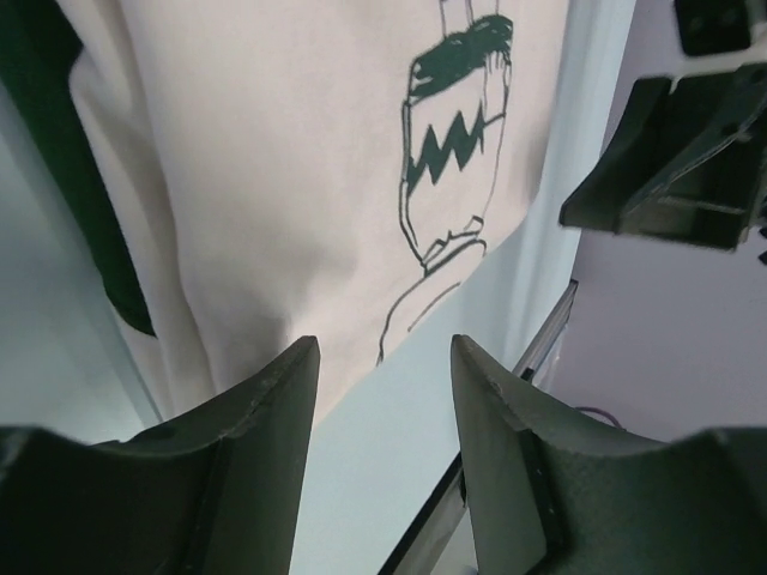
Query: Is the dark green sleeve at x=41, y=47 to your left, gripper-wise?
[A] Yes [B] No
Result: A
